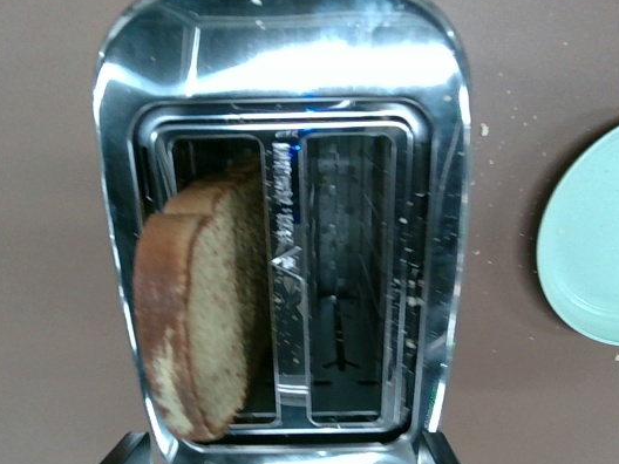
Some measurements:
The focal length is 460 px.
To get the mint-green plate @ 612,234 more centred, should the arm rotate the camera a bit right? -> yes
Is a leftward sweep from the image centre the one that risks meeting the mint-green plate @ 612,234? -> no
